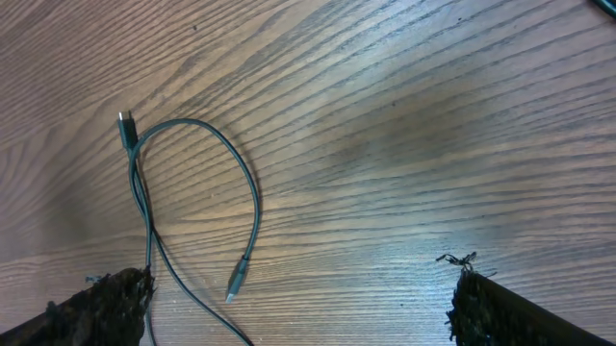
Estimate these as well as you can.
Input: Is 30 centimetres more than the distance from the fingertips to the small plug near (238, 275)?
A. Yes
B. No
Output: A
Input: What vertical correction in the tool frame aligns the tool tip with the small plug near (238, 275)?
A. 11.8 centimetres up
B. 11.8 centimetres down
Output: B
